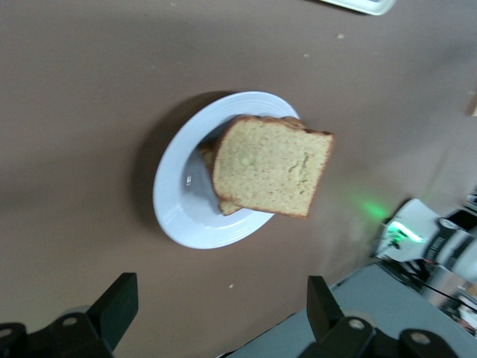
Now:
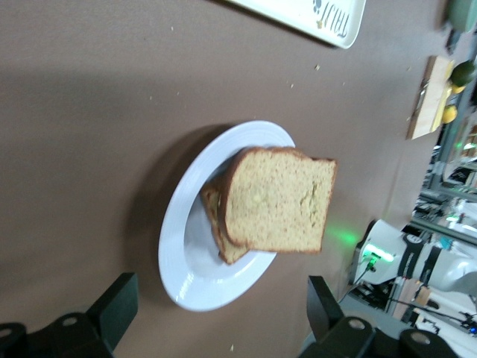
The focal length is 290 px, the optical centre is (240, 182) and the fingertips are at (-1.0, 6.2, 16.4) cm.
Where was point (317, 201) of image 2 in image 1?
[307, 171]
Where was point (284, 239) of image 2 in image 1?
[269, 200]
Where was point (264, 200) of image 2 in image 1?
[251, 164]
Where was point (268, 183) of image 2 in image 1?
[257, 149]
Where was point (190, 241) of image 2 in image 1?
[190, 190]
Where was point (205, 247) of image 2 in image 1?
[205, 198]
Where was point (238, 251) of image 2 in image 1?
[234, 206]
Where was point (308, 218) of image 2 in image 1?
[295, 186]
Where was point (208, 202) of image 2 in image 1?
[204, 160]
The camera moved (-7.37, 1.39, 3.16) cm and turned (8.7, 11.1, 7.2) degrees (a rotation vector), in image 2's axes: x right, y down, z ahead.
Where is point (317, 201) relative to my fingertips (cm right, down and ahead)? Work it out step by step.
Match in image 1: (307, 171)
Lens distortion: small
With the camera's turn undone = (307, 171) rotated by (-8.7, -11.1, -7.2) degrees = (251, 210)
Parallax in x = 251 - 317 = -66 px
Pixels from centre = 251 - 240 = 11 px
Depth = (focal length × move right - pixels from centre × move ahead) / parallax = (290 × (-7.37) - 11 × 3.16) / (-66) = (-2137.3 - 34.76) / (-66) = -2172.06 / (-66) = 32.9 cm
Right of the camera = (x - centre x) × depth / focal length = (317 - 240) × 32.9 / 290 = 8.7 cm
Down from the camera = (y - centre y) × depth / focal length = (201 - 182) × 32.9 / 290 = 2.2 cm
From the fingertips = (right, down, depth) - fingertips = (8.7, 2.2, 32.9) - (-1.0, 6.2, 16.4) = (9.7, -4.0, 16.5) cm
Between the fingers? no
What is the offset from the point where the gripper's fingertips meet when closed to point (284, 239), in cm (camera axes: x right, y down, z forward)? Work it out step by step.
Match in image 1: (269, 200)
Lens distortion: small
With the camera's turn undone = (269, 200) rotated by (-8.7, -11.1, -7.2) degrees = (218, 245)
Parallax in x = 218 - 284 = -66 px
Pixels from centre = 218 - 240 = -22 px
Depth = (focal length × move right - pixels from centre × move ahead) / parallax = (290 × (-7.37) - (-22) × 3.16) / (-66) = (-2137.3 - (-69.52)) / (-66) = -2067.78 / (-66) = 31.3 cm
Right of the camera = (x - centre x) × depth / focal length = (284 - 240) × 31.3 / 290 = 4.7 cm
Down from the camera = (y - centre y) × depth / focal length = (239 - 182) × 31.3 / 290 = 6.2 cm
From the fingertips = (right, down, depth) - fingertips = (4.7, 6.2, 31.3) - (-1.0, 6.2, 16.4) = (5.7, 0.0, 14.9) cm
Between the fingers? no
